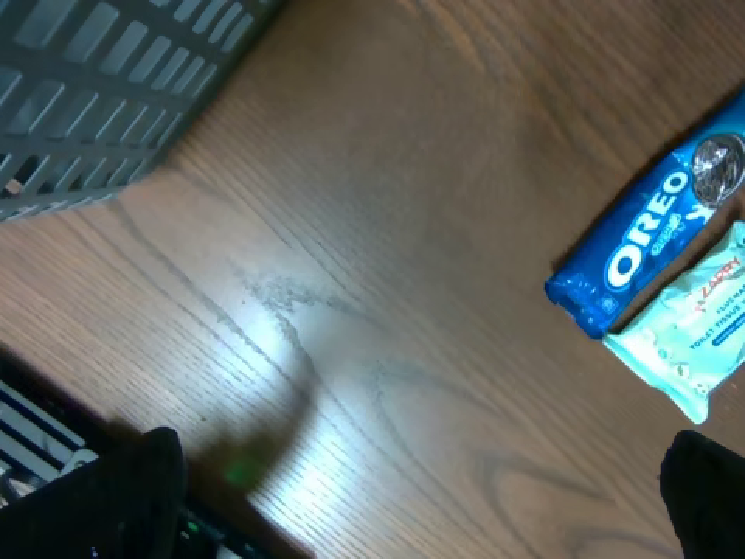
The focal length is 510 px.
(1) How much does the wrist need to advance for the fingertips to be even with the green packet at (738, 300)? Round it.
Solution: 21 centimeters
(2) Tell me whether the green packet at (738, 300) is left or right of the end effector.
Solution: Right
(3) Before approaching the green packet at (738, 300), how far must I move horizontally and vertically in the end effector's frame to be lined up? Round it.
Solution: 21 centimeters right and 8 centimeters down
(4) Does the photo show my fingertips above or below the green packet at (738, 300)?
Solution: Below
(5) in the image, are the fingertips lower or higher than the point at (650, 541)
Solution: Higher
